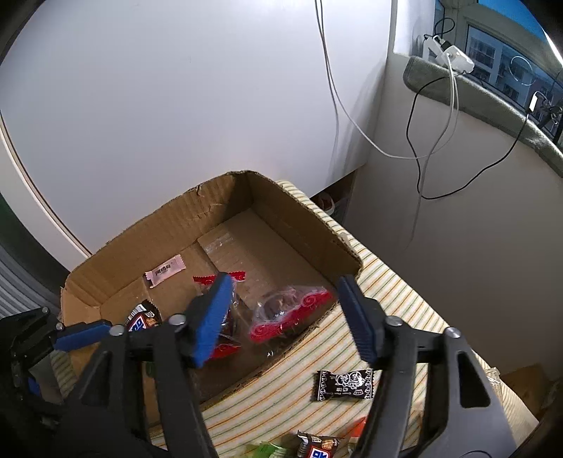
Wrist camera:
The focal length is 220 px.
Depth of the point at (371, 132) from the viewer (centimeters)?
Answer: Its depth is about 46.8 cm.
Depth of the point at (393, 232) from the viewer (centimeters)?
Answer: Its depth is about 57.5 cm.
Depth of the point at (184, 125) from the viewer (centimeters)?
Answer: Its depth is about 20.4 cm.
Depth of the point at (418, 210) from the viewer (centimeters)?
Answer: Its depth is about 47.2 cm.
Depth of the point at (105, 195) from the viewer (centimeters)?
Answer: Its depth is about 18.1 cm.
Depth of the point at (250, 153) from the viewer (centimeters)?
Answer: Its depth is about 29.4 cm.
